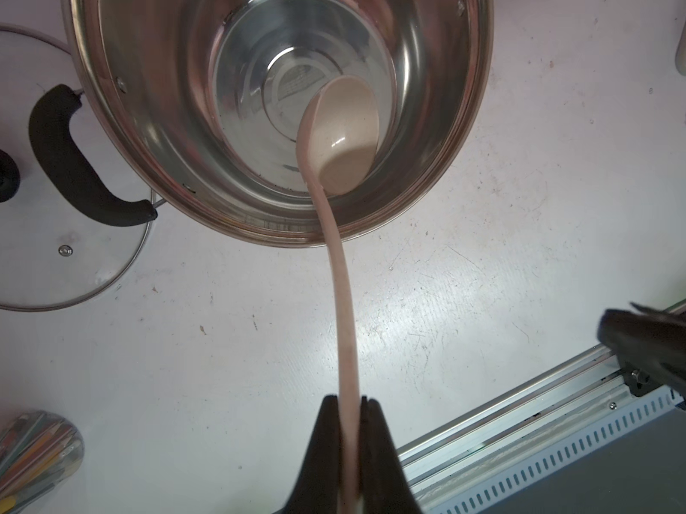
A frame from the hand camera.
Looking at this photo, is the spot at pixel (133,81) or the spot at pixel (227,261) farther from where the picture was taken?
the spot at pixel (227,261)
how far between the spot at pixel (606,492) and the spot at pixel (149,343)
0.616 metres
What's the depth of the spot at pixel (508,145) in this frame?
0.318 metres
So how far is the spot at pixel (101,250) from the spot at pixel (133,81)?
0.178 metres
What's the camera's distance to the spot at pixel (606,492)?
0.387 metres
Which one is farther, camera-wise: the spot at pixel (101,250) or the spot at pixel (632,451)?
the spot at pixel (632,451)
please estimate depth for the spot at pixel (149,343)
0.324 metres
